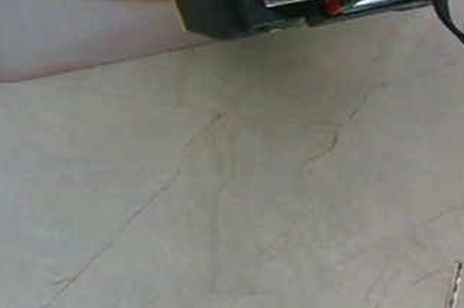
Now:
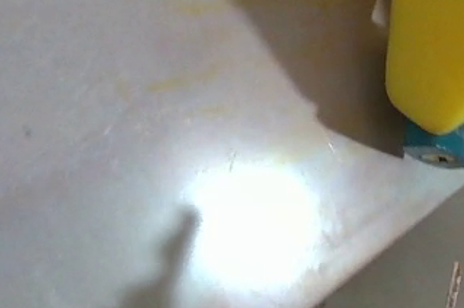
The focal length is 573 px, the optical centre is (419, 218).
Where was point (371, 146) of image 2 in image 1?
moved
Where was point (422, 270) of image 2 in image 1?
[427, 121]
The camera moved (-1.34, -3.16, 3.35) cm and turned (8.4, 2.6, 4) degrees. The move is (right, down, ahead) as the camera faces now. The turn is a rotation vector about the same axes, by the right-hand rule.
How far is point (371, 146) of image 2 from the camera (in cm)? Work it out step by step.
Same point in image 1: it moved, so can't triangulate
Depth ≈ 11.6 cm
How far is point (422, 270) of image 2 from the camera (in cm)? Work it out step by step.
Same point in image 1: (427, 121)
Lens distortion: small
With the camera's turn undone = (427, 121) rotated by (-8.4, -2.6, -4) degrees = (397, 206)
Shift in y = 206 − 270 = -64 px
Pixels from centre = 206 − 218 = -12 px
Depth = (focal length × move down − pixels from centre × move ahead) / shift = (573 × (-3.16) − (-12) × 3.35) / (-64) = (-1810.68 − (-40.2)) / (-64) = -1770.48 / (-64) = 27.7 cm
